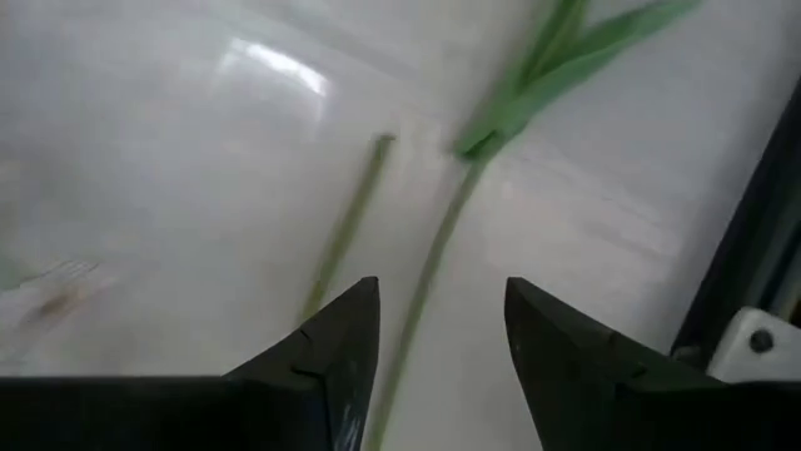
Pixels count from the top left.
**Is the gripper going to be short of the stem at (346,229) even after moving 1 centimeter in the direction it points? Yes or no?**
yes

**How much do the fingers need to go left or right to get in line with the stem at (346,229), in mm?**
From here, 30 millimeters left.

